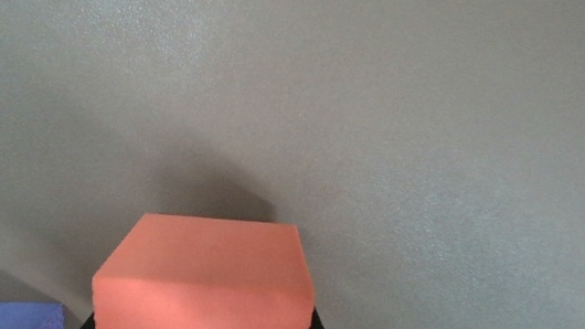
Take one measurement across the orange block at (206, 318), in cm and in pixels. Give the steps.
Actual span ≈ 6.0 cm
Edges: (95, 318), (310, 318)
Span in pixels = 310 − 95 = 215 px
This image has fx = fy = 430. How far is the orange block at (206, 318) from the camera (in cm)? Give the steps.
Distance = focal length × actual span / span in pixels = 430 × 6.0 / 215 = 12.0 cm
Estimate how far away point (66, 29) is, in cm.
17.9
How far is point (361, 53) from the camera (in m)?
0.177
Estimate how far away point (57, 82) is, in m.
0.182
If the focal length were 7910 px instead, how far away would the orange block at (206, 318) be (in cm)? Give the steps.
Distance = focal length × actual span / span in pixels = 7910 × 6.0 / 215 = 220.7 cm
